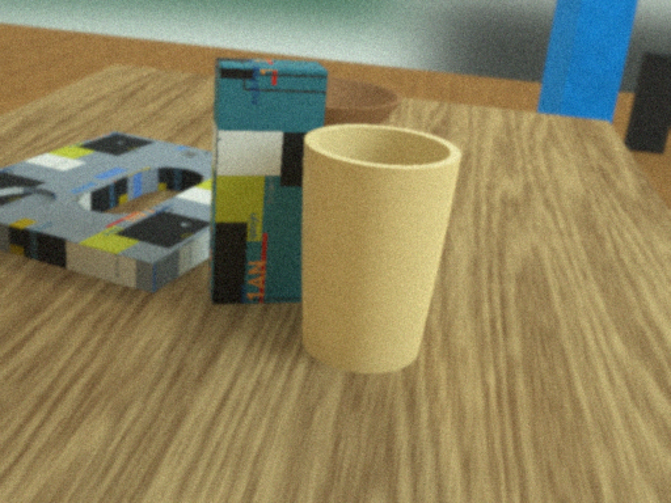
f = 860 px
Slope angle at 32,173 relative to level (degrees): 0°
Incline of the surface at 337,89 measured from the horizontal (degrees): 56°
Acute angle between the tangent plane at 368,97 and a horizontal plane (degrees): 56°
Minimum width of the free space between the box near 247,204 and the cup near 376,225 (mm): 12 mm
